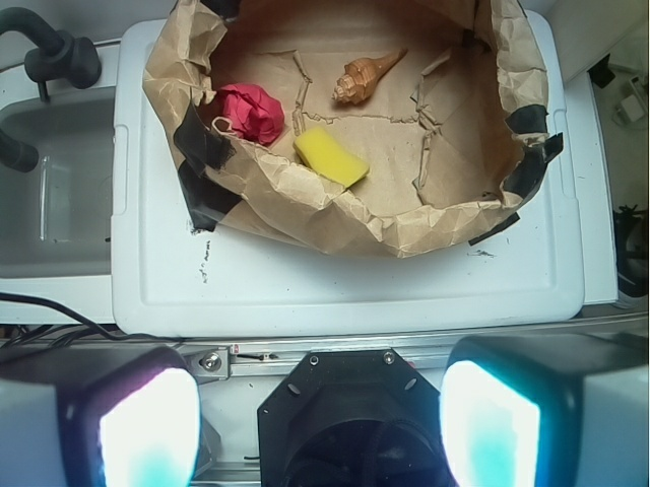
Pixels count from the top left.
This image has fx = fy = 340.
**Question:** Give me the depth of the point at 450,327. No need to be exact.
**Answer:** 267 mm.

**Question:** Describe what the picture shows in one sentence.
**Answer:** An open brown paper bag patched with black tape sits on a white surface beside a grey sink, holding a spiral shell, a yellow block that looks like a sponge and a crumpled pinkish-red item, with parts of a gripper in the foreground.

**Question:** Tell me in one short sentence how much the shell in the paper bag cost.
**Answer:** The photo can't show what the shell cost.

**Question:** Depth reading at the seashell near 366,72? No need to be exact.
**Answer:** 261 mm.

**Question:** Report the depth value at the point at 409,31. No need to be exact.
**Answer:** 271 mm.

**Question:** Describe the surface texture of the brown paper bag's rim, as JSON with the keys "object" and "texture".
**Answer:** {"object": "brown paper bag rim", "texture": "crumpled and creased"}

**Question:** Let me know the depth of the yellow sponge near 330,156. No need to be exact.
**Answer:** 251 mm.

